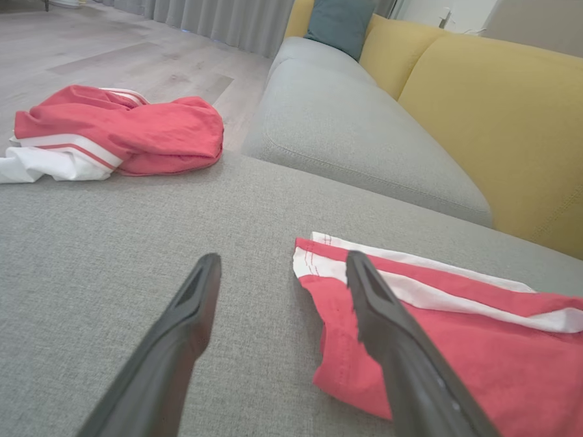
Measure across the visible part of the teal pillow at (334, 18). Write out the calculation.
Actual size ≈ 43.1 cm
Edges: (312, 12), (366, 29)
Size in the image = √((366 - 312)² + (29 - 12)²) = 57 px
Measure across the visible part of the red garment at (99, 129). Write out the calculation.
Actual size ≈ 20.8 cm
Edges: (15, 121), (222, 141)
Size in the image = √((222 - 15)² + (141 - 121)²) = 208 px
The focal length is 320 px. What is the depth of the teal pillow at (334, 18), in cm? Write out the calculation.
Distance = focal length × actual size / size in the image = 320 × 43.1 / 57 = 242.0 cm
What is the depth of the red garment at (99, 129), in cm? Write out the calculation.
Distance = focal length × actual size / size in the image = 320 × 20.8 / 208 = 32.0 cm
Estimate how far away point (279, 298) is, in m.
0.238
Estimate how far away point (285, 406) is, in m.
0.182
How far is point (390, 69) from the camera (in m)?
1.702
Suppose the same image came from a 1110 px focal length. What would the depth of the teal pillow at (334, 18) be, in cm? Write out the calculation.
Distance = focal length × actual size / size in the image = 1110 × 43.1 / 57 = 839.3 cm
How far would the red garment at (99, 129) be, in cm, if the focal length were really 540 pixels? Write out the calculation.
Distance = focal length × actual size / size in the image = 540 × 20.8 / 208 = 54.0 cm
